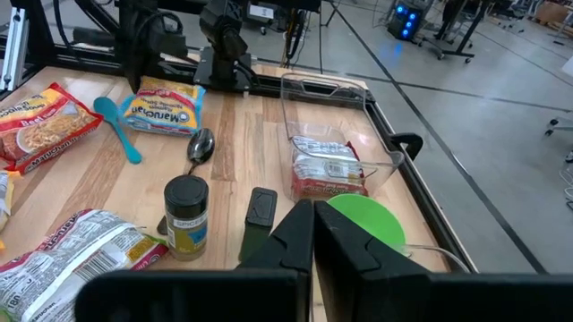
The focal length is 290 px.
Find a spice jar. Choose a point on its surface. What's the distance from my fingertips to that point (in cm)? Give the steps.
Where the fingertips would meet: pixel (315, 212), depth ~ 10.9 cm
Spice jar: pixel (186, 215), depth ~ 29.5 cm
Ahead = object depth - fingertip depth = 29.5 - 10.9 = 18.6 cm
Right of the fingertips ~ -11.3 cm
Down from the fingertips ~ 3.4 cm
Straight-line distance = sqrt(ahead**2 + right**2 + down**2) = sqrt(18.6**2 + (-11.3)**2 + 3.4**2) = 22.0 cm
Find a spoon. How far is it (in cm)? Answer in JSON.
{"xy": [201, 145], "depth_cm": 48.6}
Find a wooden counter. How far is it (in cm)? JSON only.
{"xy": [234, 134], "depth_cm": 56.0}
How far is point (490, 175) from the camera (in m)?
2.318
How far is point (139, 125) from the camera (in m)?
0.490
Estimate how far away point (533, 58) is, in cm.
520.9
